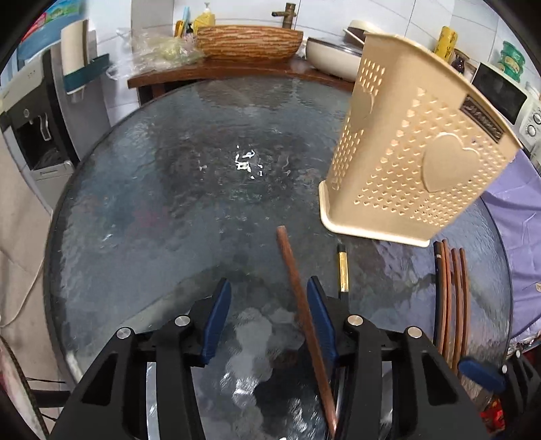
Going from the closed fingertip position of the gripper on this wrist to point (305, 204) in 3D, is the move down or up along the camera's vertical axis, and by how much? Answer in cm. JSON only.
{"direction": "up", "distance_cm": 5.6}

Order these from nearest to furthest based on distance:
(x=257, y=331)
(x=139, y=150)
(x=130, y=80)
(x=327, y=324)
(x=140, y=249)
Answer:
(x=327, y=324)
(x=257, y=331)
(x=140, y=249)
(x=139, y=150)
(x=130, y=80)

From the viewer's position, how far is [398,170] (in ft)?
0.371

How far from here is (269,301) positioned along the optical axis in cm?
13.8

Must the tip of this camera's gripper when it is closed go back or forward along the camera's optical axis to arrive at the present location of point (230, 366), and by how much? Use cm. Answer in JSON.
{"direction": "back", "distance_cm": 2.2}

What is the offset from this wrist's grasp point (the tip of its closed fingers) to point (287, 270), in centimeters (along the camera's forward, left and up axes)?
(2.1, -1.3, 0.3)

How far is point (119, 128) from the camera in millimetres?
246

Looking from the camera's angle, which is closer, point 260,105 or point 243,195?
point 243,195

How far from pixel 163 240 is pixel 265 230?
0.281 ft

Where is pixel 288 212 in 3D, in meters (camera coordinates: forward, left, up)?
(0.183, -0.017, 0.013)

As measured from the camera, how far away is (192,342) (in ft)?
0.221

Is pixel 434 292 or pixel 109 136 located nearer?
pixel 434 292

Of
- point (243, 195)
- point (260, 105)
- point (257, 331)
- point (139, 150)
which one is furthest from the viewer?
point (260, 105)

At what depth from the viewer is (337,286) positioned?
149mm

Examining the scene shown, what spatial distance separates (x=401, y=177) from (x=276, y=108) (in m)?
0.270

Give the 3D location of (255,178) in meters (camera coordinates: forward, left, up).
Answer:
(0.203, 0.015, 0.049)

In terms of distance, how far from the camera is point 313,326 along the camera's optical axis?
130 millimetres

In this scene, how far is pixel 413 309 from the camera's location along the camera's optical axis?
141 mm

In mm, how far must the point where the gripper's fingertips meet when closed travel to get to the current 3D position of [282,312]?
25

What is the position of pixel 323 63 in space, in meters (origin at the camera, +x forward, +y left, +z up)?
(0.514, -0.177, 0.549)

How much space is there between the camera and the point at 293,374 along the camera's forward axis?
0.360 ft

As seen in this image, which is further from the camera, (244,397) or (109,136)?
(109,136)

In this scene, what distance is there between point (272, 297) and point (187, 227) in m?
0.088

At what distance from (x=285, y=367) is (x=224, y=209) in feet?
0.440

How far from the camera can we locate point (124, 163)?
0.651ft

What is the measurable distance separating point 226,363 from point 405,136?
0.572 feet

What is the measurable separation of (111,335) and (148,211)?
114 millimetres
